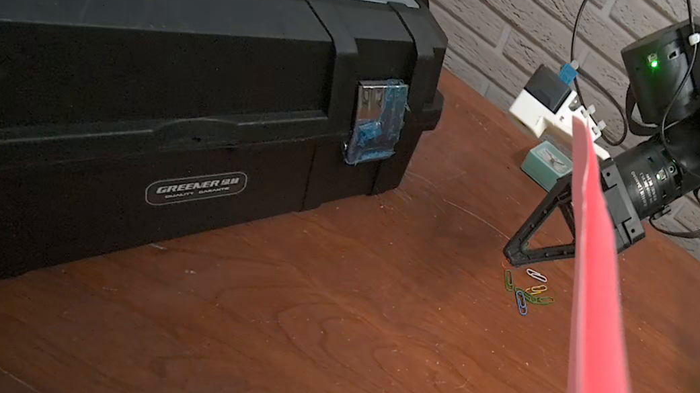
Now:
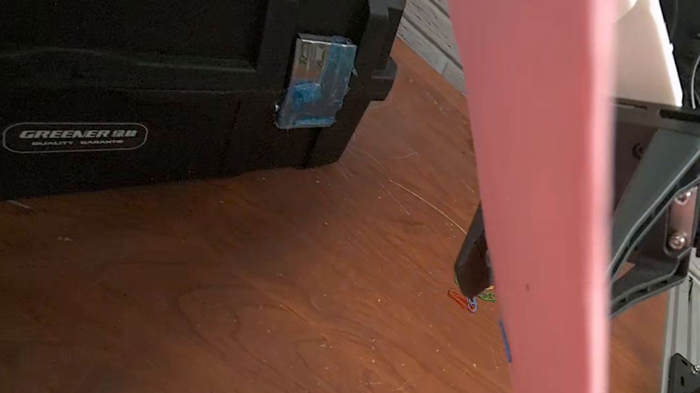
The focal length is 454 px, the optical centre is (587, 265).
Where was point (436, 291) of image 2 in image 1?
[489, 298]
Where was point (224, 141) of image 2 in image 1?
[305, 179]
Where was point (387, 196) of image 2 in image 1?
[442, 214]
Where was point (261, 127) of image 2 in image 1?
[334, 165]
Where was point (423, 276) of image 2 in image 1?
[477, 285]
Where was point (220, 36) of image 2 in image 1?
[298, 93]
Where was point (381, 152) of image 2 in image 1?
[435, 175]
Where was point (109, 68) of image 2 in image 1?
[219, 130]
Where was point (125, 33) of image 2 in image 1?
[229, 100]
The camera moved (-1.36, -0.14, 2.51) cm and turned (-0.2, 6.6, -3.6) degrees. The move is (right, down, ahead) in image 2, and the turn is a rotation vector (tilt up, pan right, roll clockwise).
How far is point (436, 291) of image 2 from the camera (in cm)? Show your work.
Match in image 1: (489, 298)
Lens distortion: small
Corrected for the turn = (489, 298) rotated by (0.2, -6.6, 3.6) degrees = (431, 289)
Parallax in x = 431 - 436 = -5 px, too small to triangulate
Estimated depth ≈ 42.8 cm
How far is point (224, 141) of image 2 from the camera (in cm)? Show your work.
Match in image 1: (305, 179)
Lens distortion: small
Corrected for the turn = (305, 179) rotated by (0.2, -6.6, 3.6) degrees = (233, 149)
Parallax in x = 233 - 224 = 9 px, too small to triangulate
Estimated depth ≈ 32.8 cm
